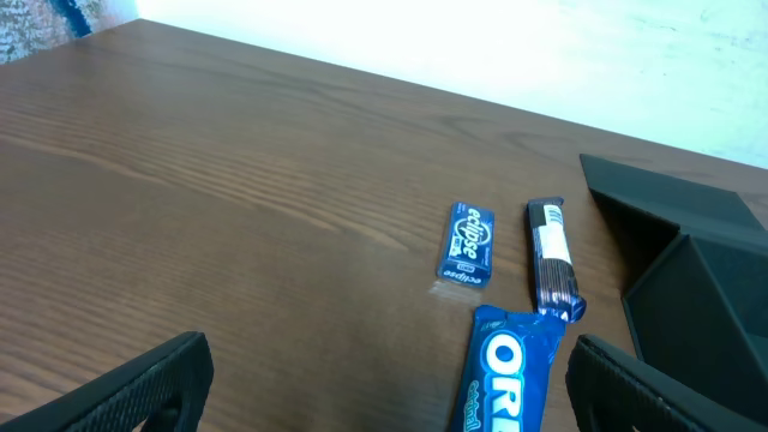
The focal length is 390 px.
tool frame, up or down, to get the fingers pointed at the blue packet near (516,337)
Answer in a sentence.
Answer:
In the gripper's own frame, the vertical direction toward the blue packet near (516,337) is down.
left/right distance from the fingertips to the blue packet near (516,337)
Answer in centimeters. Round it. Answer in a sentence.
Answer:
Measured sideways from the fingers, the position of the blue packet near (516,337) is 8 cm right.
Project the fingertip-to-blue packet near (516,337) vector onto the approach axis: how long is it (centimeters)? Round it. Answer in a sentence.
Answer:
The along-axis distance from the fingertips to the blue packet near (516,337) works out to 11 cm.
